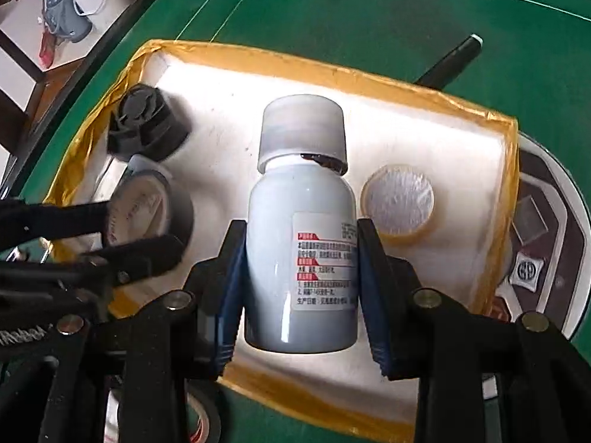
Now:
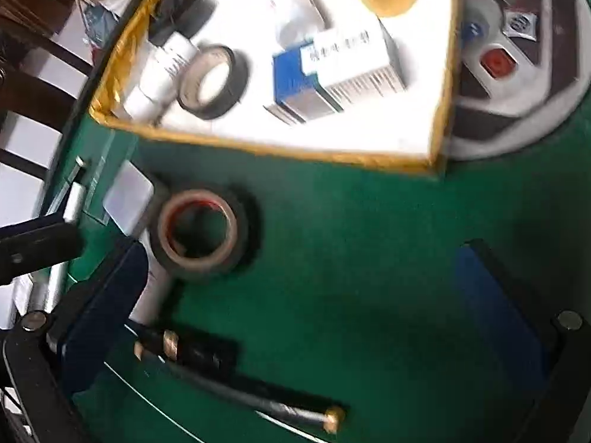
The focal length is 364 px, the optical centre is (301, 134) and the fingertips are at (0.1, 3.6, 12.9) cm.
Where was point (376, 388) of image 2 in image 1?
out of view
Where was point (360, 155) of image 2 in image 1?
[353, 422]
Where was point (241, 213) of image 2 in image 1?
[213, 409]
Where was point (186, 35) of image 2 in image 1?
[151, 158]
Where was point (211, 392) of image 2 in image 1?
out of view
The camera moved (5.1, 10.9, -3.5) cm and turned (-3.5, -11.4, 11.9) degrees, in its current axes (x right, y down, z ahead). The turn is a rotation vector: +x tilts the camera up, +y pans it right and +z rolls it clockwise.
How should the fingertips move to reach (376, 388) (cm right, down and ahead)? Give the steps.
Match in image 1: out of view, so can't triangulate
Estimated depth: about 14.5 cm
Right of the camera: about 3.7 cm
Down from the camera: about 12.6 cm
Offset = (right, down, depth) - fingertips = (3.7, 12.6, 14.5) - (0.1, 3.6, 12.9) = (3.6, 9.0, 1.6) cm
Would the fingertips close on that exact spot? no
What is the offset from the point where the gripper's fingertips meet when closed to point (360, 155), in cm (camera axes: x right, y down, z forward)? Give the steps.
Match in image 1: (353, 422)
Lens distortion: too large to triangulate
Estimated depth: about 15.9 cm
Right of the camera = (x - centre x) * depth / focal length = (360 - 301) * 15.9 / 364 = 2.6 cm
Down from the camera = (y - centre y) * depth / focal length = (155 - 134) * 15.9 / 364 = 0.9 cm
Offset = (right, down, depth) - fingertips = (2.6, 0.9, 15.9) - (0.1, 3.6, 12.9) = (2.5, -2.7, 3.0) cm
Would the fingertips close on that exact spot? no
